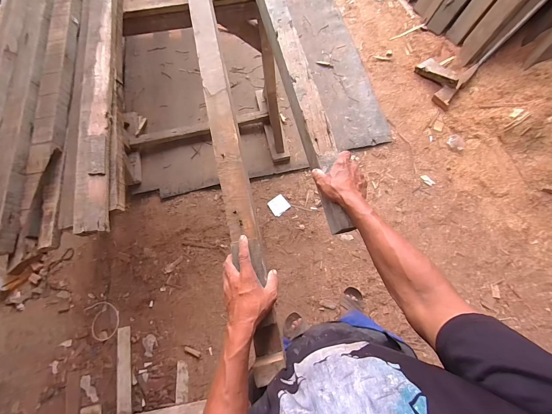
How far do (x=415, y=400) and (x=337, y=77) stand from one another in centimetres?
181.9

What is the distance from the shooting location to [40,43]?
79.6 centimetres

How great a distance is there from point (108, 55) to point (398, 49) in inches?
68.36

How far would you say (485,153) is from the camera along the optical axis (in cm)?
152.5

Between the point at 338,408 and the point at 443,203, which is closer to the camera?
the point at 338,408

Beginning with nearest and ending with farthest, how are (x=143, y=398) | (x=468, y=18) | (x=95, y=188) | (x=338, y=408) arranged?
(x=338, y=408) → (x=95, y=188) → (x=143, y=398) → (x=468, y=18)

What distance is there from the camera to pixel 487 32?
1539 millimetres

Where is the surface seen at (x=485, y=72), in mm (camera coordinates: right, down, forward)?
(1232, -793, 1596)

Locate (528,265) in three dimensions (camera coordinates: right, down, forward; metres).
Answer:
(1.272, 0.296, 1.368)

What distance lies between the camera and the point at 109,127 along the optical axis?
72.6 centimetres

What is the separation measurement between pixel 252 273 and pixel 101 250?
131.9 centimetres

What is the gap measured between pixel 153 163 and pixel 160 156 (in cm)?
5.3

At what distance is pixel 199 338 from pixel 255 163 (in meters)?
0.929

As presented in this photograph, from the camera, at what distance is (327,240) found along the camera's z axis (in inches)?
58.08

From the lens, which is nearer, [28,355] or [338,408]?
[338,408]

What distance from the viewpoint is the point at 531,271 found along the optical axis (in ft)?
4.476

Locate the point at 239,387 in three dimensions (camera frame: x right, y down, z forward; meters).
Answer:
(-0.058, 0.286, 0.436)

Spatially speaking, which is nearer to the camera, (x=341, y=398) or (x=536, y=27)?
(x=341, y=398)

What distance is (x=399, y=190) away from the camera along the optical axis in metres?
1.532

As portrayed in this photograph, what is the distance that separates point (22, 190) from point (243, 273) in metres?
0.591

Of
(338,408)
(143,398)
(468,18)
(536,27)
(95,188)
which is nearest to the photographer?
(338,408)

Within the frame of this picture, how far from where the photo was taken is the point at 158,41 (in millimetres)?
1851

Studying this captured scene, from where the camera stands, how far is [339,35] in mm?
1855
